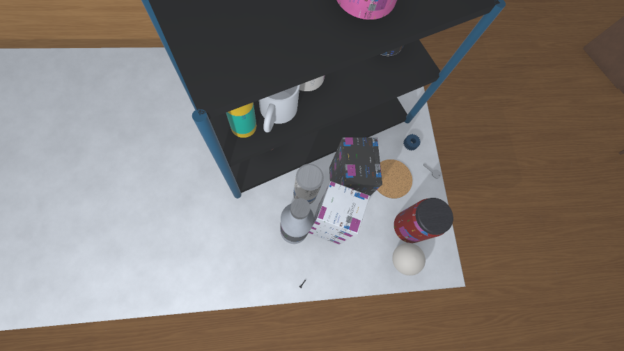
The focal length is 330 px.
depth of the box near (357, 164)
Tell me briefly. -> Approximately 59.9 cm.
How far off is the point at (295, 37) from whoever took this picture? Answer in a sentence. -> I'd say 43.1 cm.
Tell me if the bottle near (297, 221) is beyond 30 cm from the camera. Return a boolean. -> true
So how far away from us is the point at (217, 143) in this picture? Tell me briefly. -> 45.7 cm from the camera.
